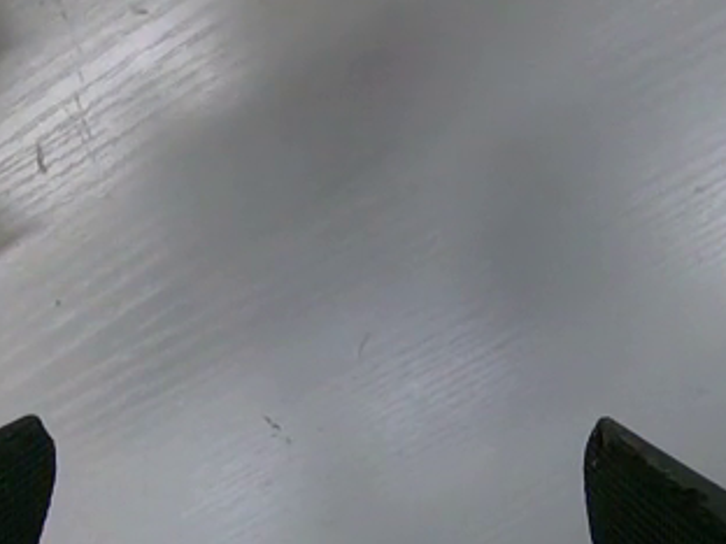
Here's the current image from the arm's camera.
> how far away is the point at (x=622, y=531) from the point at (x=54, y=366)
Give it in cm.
19.4 cm.
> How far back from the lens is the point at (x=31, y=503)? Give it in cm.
13.6 cm.
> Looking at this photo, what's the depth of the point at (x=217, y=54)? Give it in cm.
25.3 cm.
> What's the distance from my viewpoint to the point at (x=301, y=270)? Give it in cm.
26.9 cm.
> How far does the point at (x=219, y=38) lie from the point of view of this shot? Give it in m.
0.252 m.
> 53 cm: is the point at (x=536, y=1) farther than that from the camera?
No.
